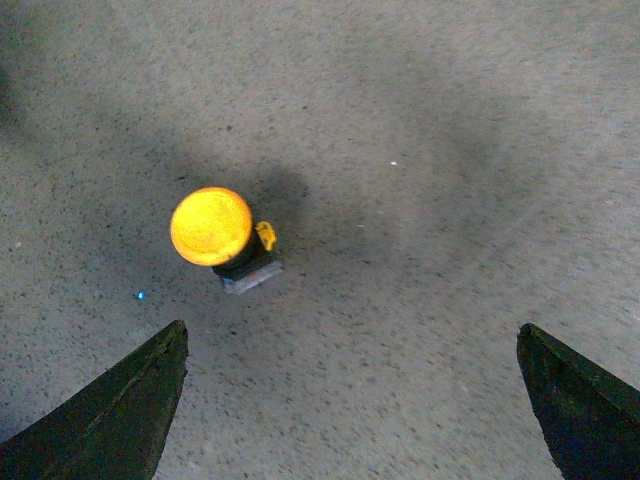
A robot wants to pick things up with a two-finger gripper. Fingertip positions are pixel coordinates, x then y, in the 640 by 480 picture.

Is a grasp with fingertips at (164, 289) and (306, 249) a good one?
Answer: Yes

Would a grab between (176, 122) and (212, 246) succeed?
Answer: No

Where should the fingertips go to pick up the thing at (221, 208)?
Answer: [[187, 284], [273, 206]]

